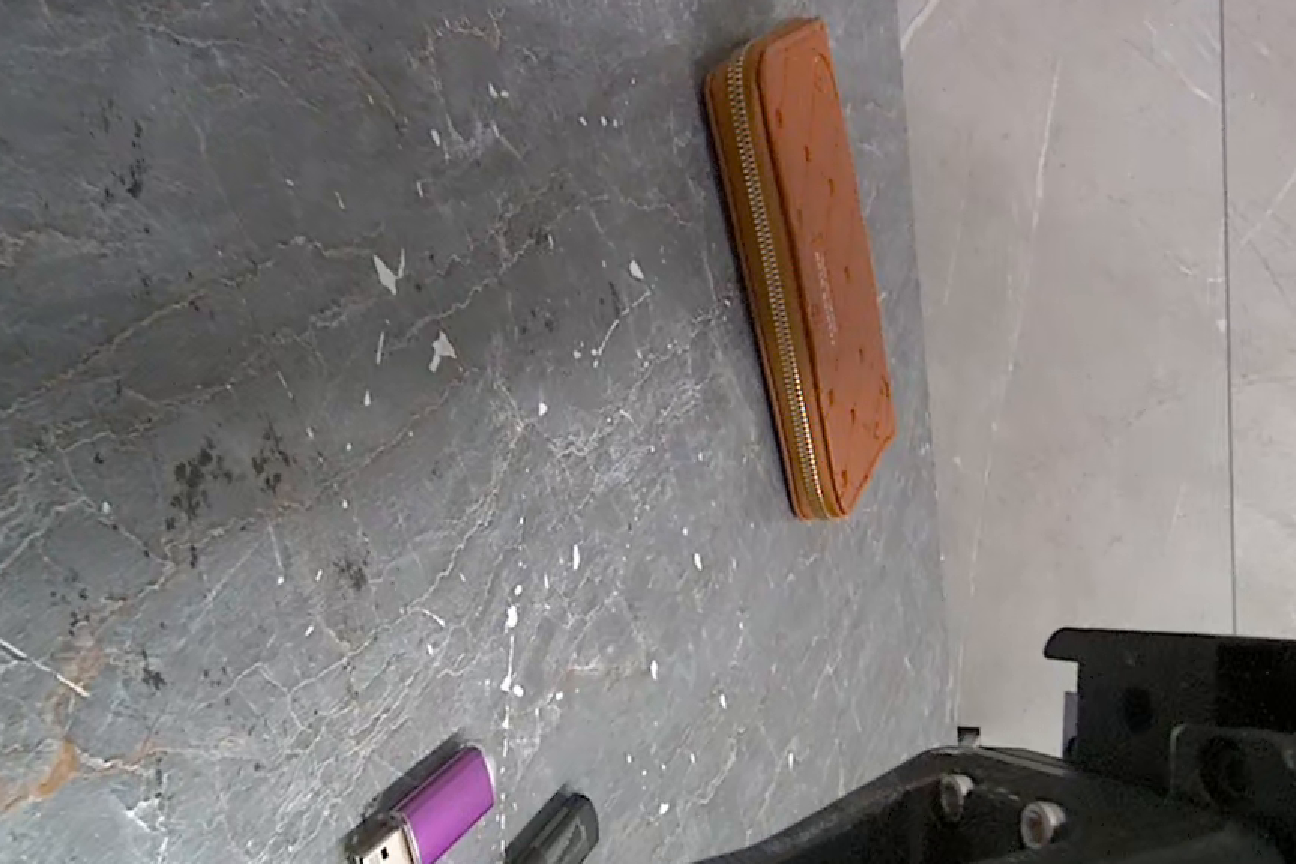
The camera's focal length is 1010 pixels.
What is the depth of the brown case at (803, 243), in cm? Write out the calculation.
True span ≈ 18.9 cm
Opposite edges: (761, 38), (856, 501)
Span in the image = √((856 − 761)² + (501 − 38)²) = 473 px
Distance from the camera = focal length × true span ÷ span in the image = 1010 × 18.9 ÷ 473 = 40.4 cm
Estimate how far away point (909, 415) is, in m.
0.645
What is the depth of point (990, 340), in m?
0.730
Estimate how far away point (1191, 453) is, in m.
0.683
